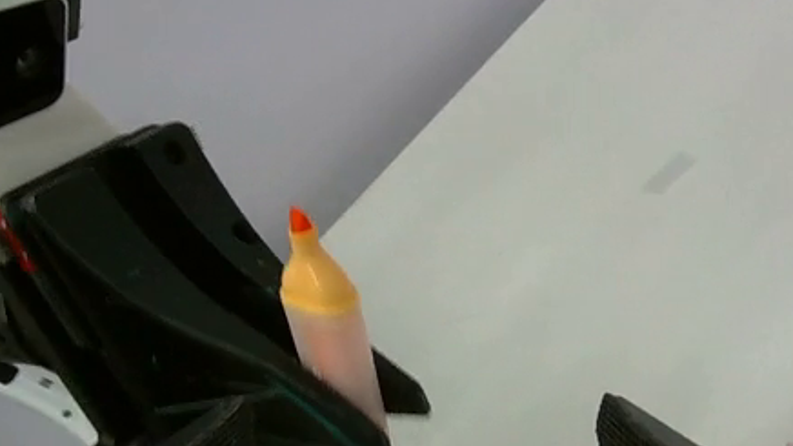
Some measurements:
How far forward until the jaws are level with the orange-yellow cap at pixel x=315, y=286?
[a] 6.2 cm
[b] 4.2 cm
b
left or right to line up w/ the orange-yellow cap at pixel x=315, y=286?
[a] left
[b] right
a
